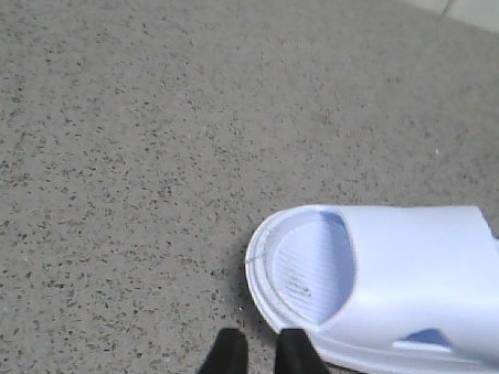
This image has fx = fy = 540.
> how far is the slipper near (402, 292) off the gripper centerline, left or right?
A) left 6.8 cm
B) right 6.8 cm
B
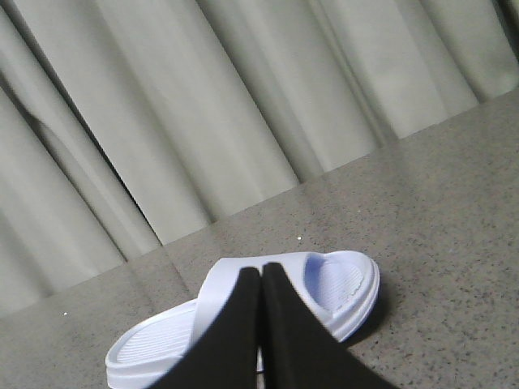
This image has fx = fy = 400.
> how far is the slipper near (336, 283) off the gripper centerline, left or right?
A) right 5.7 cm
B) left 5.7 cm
A
